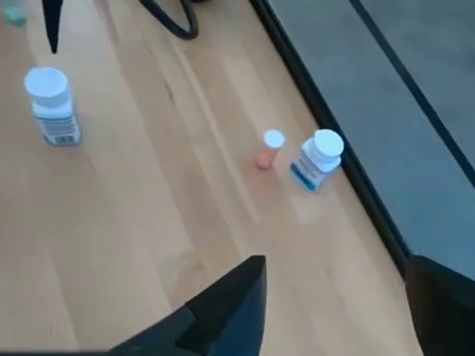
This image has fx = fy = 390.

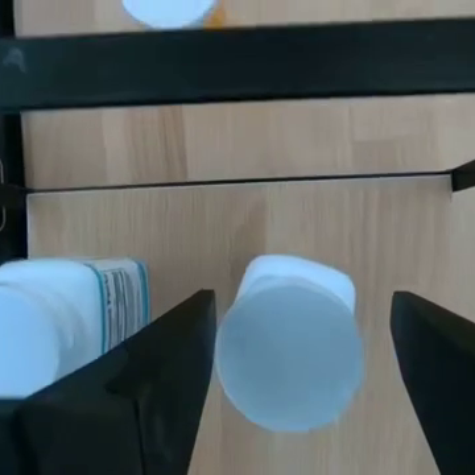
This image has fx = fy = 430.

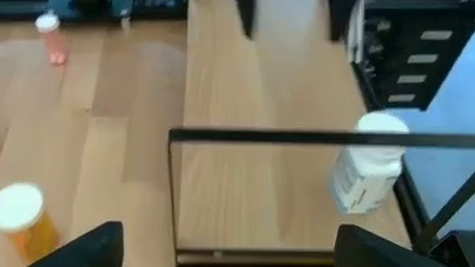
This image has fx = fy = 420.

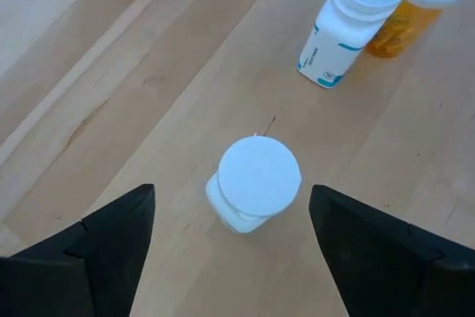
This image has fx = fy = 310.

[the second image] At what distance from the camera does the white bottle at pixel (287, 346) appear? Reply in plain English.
It's roughly 111 mm from the lens.

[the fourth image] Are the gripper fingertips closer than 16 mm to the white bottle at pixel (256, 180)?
No.

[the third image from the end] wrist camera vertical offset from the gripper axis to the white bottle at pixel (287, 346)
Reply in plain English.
Shift 10 mm down to line up.

